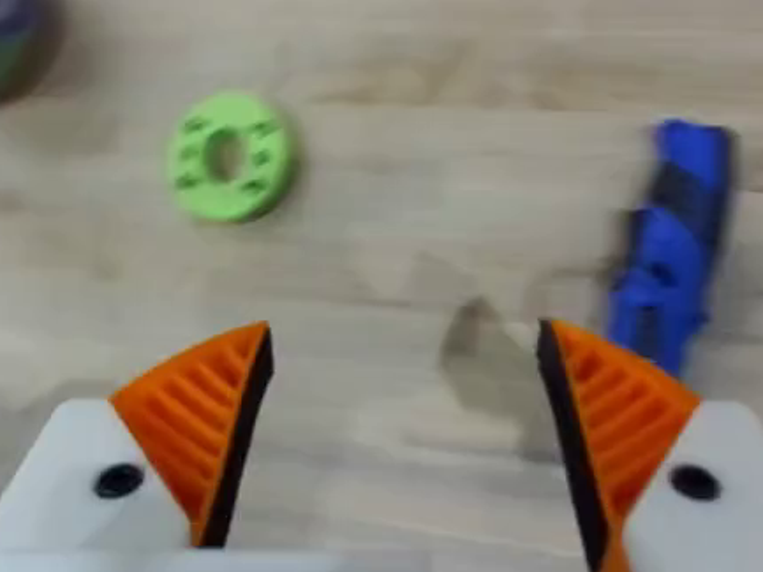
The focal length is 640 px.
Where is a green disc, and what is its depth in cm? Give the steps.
Pixel: (231, 145)
Edge pixels: (229, 94), (229, 220)
Span in the image = 220 - 94 = 126 px
Physical span ≈ 8.8 cm
Depth = focal length * physical span / span in the image = 640 * 8.8 / 126 = 44.7 cm
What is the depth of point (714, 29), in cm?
39.1
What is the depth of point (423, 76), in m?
0.435
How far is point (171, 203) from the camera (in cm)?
48.0
